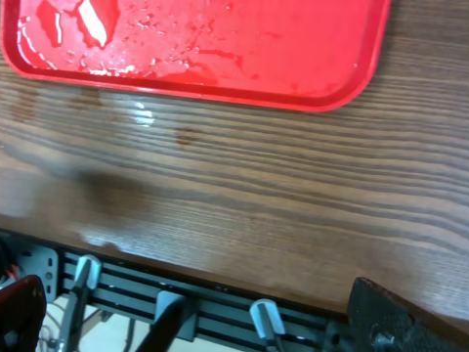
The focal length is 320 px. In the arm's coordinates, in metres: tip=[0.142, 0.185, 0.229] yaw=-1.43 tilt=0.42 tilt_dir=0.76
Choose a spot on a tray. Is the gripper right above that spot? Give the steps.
Tray: pixel (282, 54)
Going straight down, the gripper lands at: (256, 188)
Error right in the image ~ 0.023 m
Error up in the image ~ 0.131 m
Image right, in the arm's axes = (cos(yaw), sin(yaw)) = (cos(-1.43), sin(-1.43)) = (0.140, -0.990)
Image up, in the arm's axes = (-sin(yaw), cos(yaw)) = (0.990, 0.140)
Move = error right * image right + error up * image up = 0.023 * (0.140, -0.990) + 0.131 * (0.990, 0.140) = (0.133, -0.004) m
New position = tip + move = (0.142, 0.185) + (0.133, -0.004) = (0.275, 0.181) m
Distance to move = sqrt(0.133**2 + (-0.004)**2) = 0.133 m
Lined up (within 0.02 m)? 0.133 >= 0.02, so no
